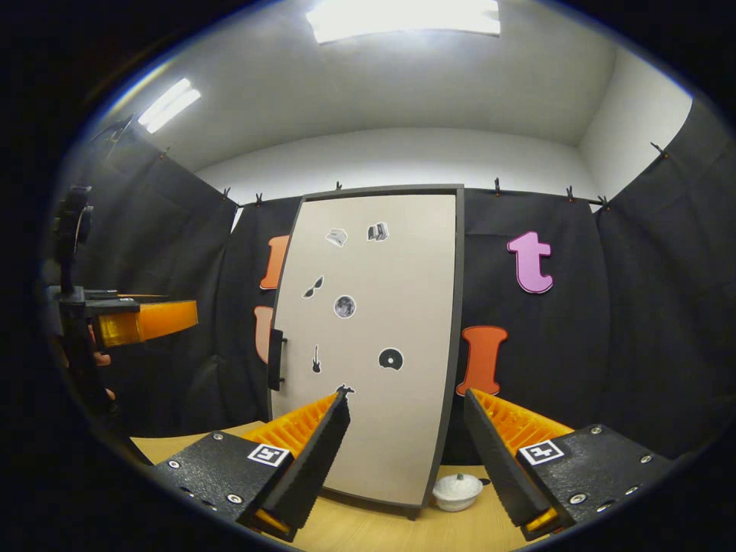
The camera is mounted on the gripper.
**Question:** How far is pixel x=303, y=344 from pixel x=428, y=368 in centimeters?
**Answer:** 19.9 cm

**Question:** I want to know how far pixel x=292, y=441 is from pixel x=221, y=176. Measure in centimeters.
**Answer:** 231.1 cm

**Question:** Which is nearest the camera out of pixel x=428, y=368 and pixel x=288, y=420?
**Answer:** Pixel x=288, y=420

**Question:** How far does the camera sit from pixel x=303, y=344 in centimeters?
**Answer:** 37.4 cm

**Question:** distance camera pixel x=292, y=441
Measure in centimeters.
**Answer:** 7.6 cm

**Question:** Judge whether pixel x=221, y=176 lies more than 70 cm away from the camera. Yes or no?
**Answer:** Yes

